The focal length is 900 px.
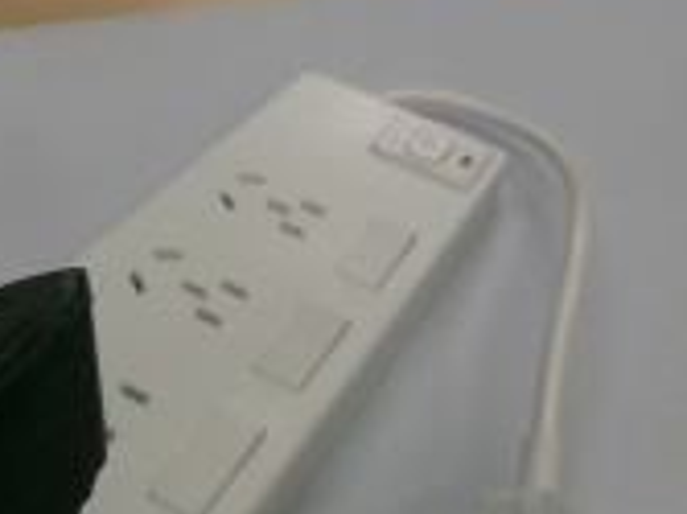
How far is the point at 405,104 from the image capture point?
0.366 meters

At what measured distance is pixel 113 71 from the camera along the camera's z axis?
1.210ft

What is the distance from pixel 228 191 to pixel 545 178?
0.446 feet

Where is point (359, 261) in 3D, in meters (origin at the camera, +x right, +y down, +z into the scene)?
(0.005, 0.001, 0.268)

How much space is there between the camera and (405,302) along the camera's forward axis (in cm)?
26.0

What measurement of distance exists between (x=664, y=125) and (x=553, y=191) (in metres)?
0.083

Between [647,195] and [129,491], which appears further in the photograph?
[647,195]

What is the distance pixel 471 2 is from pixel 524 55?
2.06 inches

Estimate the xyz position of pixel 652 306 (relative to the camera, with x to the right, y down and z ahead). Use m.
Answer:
(0.108, 0.017, 0.307)

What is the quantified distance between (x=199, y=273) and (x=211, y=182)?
4.2 cm

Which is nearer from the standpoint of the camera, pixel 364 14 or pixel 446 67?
pixel 446 67

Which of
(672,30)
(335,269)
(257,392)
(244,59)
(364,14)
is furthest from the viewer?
(672,30)

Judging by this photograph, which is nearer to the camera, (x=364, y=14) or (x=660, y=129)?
(x=660, y=129)

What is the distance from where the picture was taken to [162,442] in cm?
21.4

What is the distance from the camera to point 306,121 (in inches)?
12.50

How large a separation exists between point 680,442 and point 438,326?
0.082 metres

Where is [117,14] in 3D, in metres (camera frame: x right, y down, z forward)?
(-0.111, -0.119, 0.443)

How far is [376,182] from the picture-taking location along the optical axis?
0.297m

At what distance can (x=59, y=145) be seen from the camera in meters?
0.331

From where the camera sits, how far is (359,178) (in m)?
0.298

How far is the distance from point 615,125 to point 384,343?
0.625 ft

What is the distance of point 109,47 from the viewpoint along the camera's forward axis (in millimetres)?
382

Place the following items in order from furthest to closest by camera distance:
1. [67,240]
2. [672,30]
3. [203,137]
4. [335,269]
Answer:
[672,30] > [203,137] > [67,240] > [335,269]
